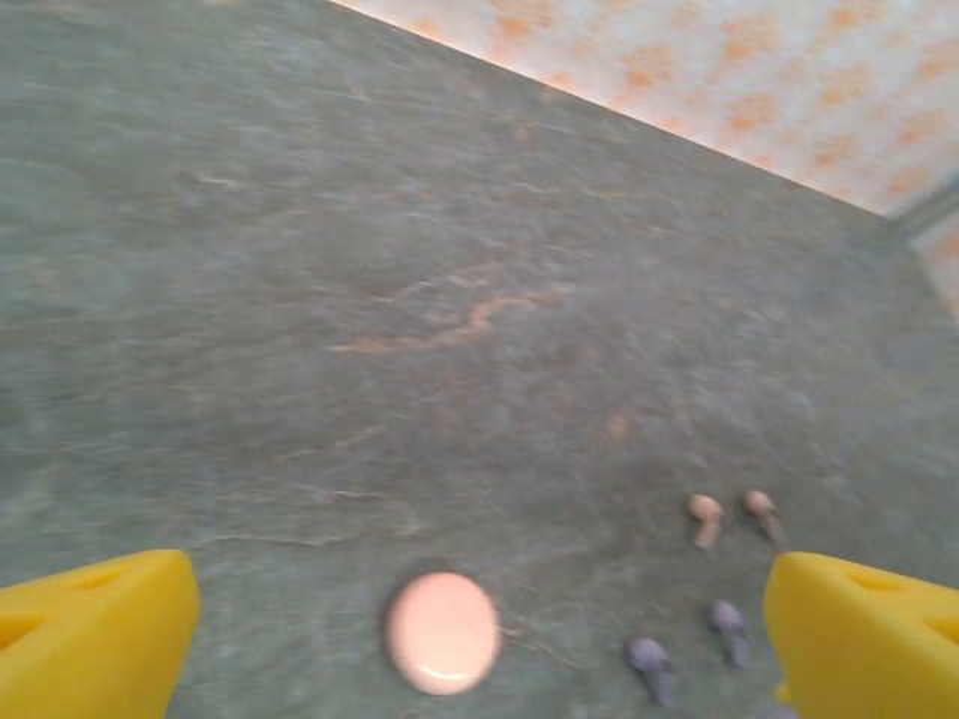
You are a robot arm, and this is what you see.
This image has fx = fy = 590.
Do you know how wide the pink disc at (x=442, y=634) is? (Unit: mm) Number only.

51

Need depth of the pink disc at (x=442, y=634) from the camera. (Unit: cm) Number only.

25.2

